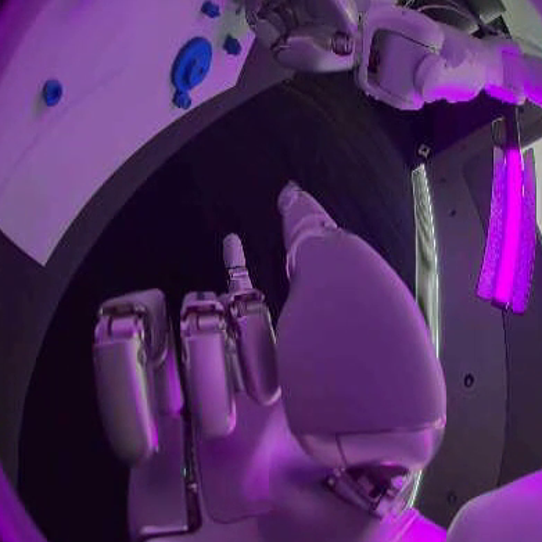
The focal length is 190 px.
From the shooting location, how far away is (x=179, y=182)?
1.073ft

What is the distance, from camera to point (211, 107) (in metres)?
0.337

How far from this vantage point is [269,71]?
0.397m

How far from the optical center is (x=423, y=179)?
5.740ft

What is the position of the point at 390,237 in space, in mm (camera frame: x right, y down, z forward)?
(864, -199, 1184)

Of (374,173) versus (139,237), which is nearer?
(139,237)

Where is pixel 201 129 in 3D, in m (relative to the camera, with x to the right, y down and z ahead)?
(-0.156, -0.248, 0.356)

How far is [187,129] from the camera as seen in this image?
0.318 metres

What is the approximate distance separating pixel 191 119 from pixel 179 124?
0.031 meters

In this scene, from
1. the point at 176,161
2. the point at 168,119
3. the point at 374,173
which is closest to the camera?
the point at 168,119

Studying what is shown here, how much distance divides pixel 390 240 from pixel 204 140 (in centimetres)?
129.5

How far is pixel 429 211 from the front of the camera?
59.50 inches

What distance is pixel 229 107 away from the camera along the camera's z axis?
40.1 centimetres

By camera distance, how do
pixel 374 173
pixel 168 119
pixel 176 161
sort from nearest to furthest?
1. pixel 168 119
2. pixel 176 161
3. pixel 374 173

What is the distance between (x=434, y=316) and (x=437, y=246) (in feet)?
1.928

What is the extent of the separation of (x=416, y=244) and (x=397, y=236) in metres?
0.480

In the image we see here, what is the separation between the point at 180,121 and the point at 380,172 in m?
1.577

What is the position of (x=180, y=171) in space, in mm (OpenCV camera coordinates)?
(-179, -156, 328)

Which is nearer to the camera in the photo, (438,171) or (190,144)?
(190,144)

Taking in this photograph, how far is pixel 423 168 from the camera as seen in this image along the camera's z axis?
1818 mm

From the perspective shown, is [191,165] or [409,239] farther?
[409,239]

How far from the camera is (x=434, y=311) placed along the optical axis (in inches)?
42.74

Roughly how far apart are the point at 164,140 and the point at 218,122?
0.163 metres
